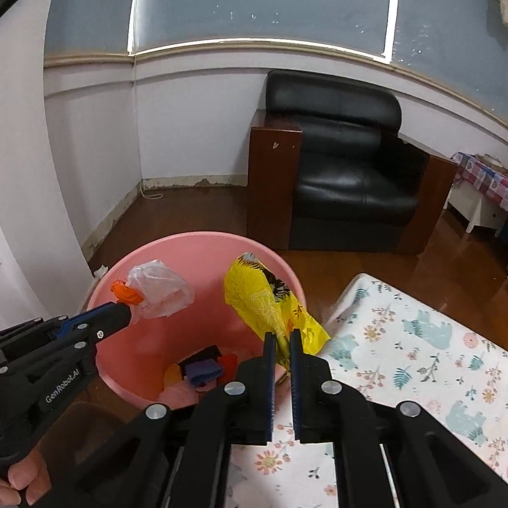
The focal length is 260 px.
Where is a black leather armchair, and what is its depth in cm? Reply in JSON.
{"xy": [333, 180], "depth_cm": 97.0}
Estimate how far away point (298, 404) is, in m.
0.08
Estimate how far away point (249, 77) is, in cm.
118.2
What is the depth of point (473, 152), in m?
1.48
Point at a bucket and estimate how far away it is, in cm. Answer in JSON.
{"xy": [133, 359], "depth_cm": 27.2}
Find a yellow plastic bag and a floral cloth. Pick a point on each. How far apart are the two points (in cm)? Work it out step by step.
Yellow plastic bag: at (262, 299), depth: about 14.1 cm
Floral cloth: at (393, 348), depth: about 24.7 cm
Difference across the image: about 14.7 cm
Depth difference = 24.7 - 14.1 = 10.6 cm
Total distance = sqrt(difference across the image^2 + depth difference^2) = sqrt(14.7^2 + 10.6^2) = 18.1 cm
